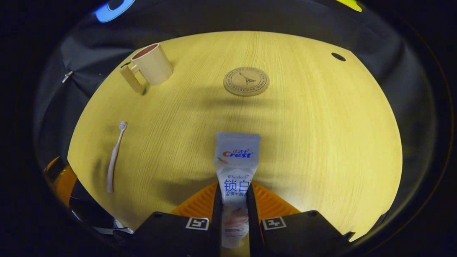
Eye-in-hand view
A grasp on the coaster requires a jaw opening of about 92 mm.
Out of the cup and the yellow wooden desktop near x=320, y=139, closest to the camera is the yellow wooden desktop.
